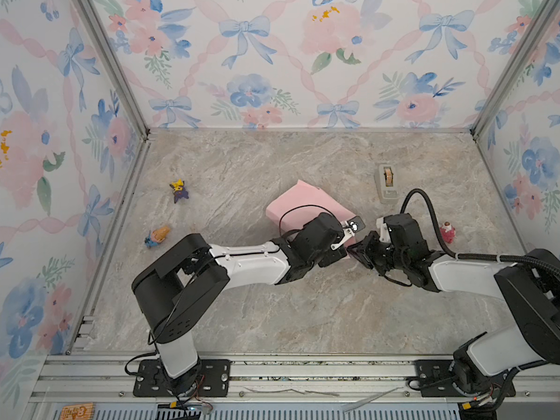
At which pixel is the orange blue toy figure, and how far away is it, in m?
(157, 236), 0.945 m
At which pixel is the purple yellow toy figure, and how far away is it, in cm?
(179, 191), 104.4 cm
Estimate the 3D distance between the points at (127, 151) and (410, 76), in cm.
97.9
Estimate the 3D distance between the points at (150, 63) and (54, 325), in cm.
74.9
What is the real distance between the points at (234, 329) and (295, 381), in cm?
17.8
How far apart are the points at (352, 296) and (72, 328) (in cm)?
70.0
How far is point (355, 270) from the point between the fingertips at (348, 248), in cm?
5.8
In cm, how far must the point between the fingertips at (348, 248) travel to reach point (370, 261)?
10.1
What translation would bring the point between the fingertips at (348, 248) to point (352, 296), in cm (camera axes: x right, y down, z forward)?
0.0, 10.6, -5.7
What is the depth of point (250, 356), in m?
0.80
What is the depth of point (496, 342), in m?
0.58
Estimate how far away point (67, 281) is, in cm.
83.7
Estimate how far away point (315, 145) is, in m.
1.21
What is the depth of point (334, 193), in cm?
108.1
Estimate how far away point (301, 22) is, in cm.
98.9
